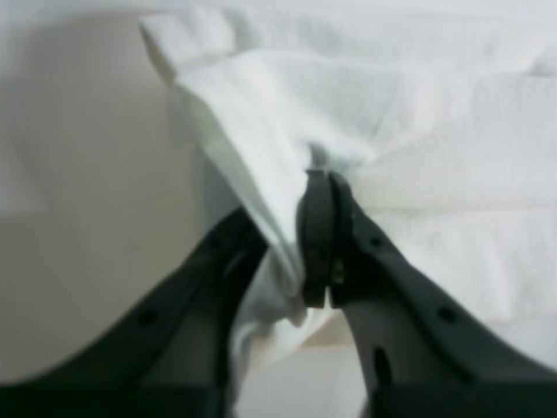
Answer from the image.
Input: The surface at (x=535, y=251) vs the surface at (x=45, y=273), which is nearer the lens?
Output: The surface at (x=45, y=273)
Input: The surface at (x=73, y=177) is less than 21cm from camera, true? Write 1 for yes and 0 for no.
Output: 1
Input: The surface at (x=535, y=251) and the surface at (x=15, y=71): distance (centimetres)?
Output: 21.6cm
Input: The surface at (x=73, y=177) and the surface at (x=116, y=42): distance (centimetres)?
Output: 4.8cm
